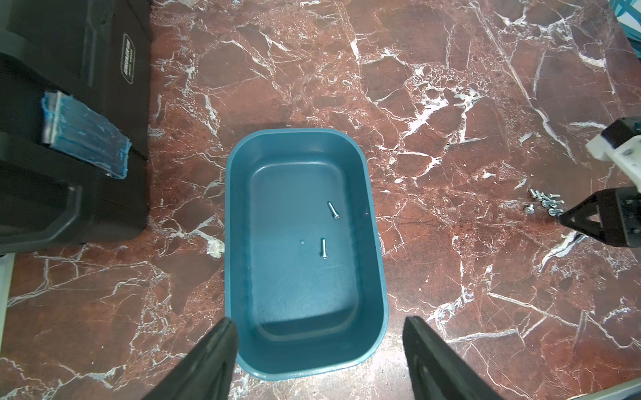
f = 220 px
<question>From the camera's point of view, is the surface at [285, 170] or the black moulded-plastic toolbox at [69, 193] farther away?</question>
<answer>surface at [285, 170]</answer>
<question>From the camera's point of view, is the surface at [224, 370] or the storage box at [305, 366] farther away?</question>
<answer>storage box at [305, 366]</answer>
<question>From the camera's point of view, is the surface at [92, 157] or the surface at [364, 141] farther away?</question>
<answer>surface at [364, 141]</answer>
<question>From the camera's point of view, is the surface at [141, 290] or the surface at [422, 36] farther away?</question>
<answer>surface at [422, 36]</answer>
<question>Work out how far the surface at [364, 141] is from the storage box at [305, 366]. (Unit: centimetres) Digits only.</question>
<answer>28.8</answer>
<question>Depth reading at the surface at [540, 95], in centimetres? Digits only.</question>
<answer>42.5</answer>
